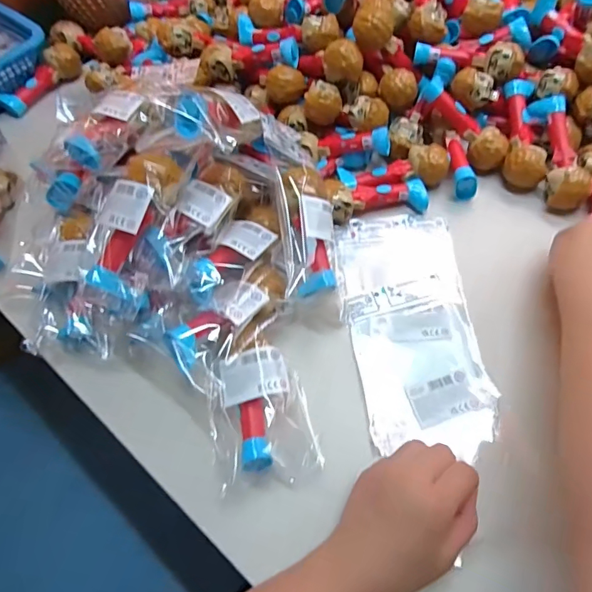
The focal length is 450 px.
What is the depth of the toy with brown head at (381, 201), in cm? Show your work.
Edge pixels: (327, 199), (428, 196)
Actual span ≈ 11.0 cm
Span in the image = √((428 - 327)² + (199 - 196)²) = 101 px
Depth = focal length × actual span / span in the image = 450 × 11.0 / 101 = 49.0 cm
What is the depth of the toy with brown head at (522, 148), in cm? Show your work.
Edge pixels: (524, 80), (524, 192)
Actual span ≈ 12.9 cm
Span in the image = 192 - 80 = 112 px
Depth = focal length × actual span / span in the image = 450 × 12.9 / 112 = 51.8 cm
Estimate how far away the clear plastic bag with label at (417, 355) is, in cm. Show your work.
Edge pixels: (410, 214), (467, 463)
Actual span ≈ 24.9 cm
Span in the image = √((467 - 410)² + (463 - 214)²) = 255 px
Depth = focal length × actual span / span in the image = 450 × 24.9 / 255 = 43.9 cm
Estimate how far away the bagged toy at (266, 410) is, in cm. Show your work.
Edge pixels: (260, 344), (288, 484)
Actual span ≈ 12.0 cm
Span in the image = √((288 - 260)² + (484 - 344)²) = 143 px
Depth = focal length × actual span / span in the image = 450 × 12.0 / 143 = 37.8 cm
